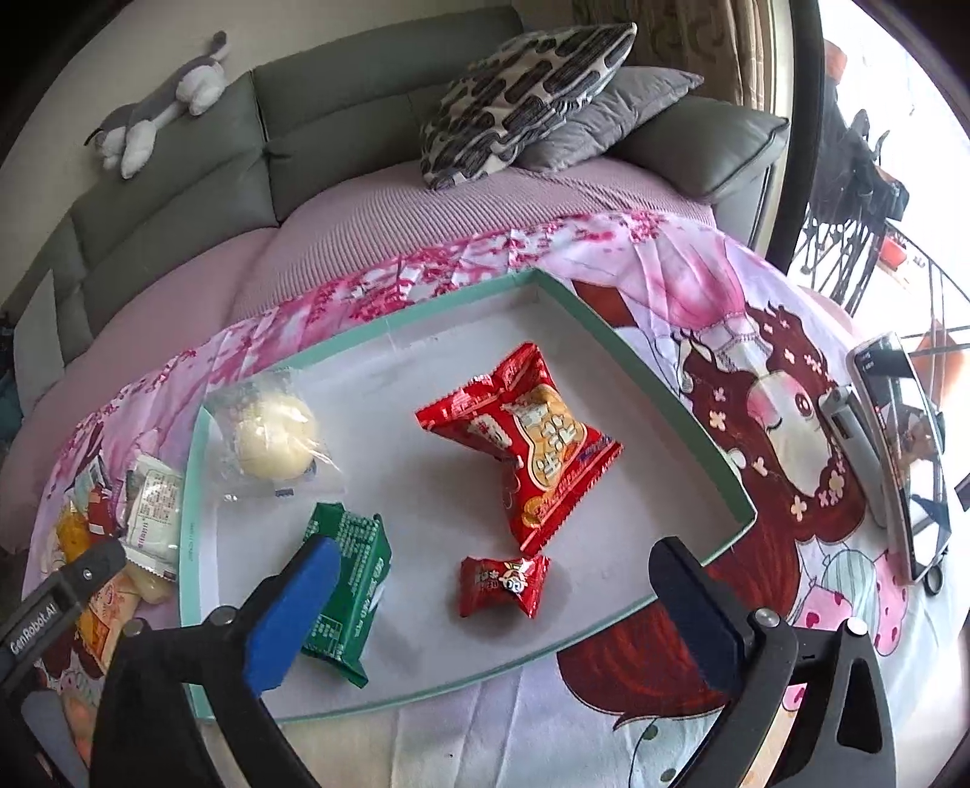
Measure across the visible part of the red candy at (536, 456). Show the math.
Physical span ~ 7.6 cm
Edge pixels: (475, 378), (575, 504)
Apparent span = sqrt((575 - 475)**2 + (504 - 378)**2) = 161 px
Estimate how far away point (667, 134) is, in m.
0.436
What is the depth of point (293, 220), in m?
0.605
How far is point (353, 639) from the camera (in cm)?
13.5
